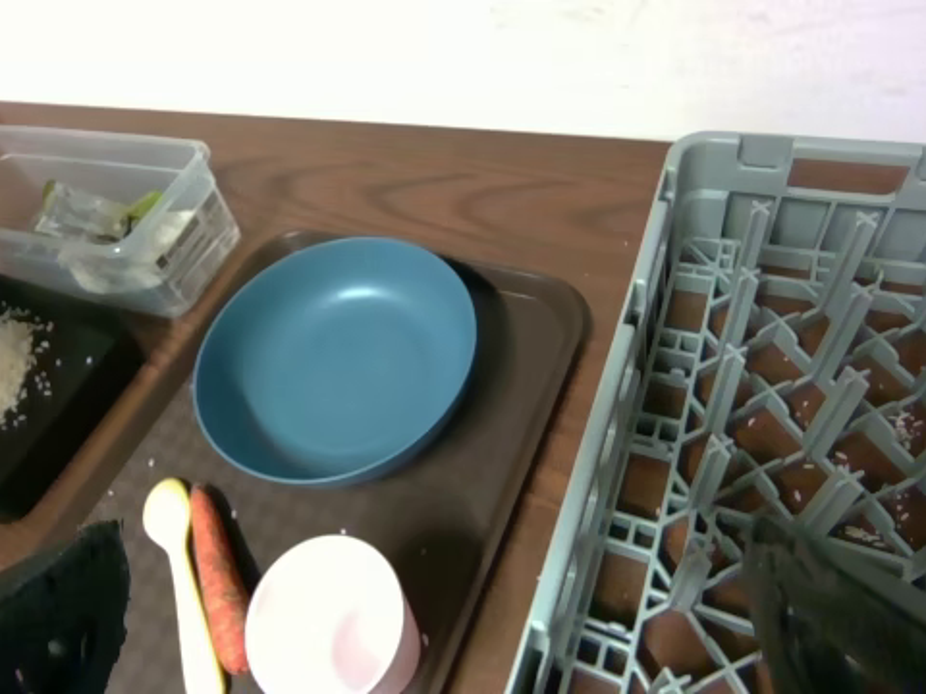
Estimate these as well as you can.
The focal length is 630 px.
**Question:** Measuring the gap starting at the gripper and ending at the pink cup, which direction would the ruler point, from the camera's view, right or left?
**Answer:** Left

**Question:** If the gripper swept sideways toward the pink cup, which of its sides, right or left, would the gripper reach first, as seen from the camera?
**Answer:** Right

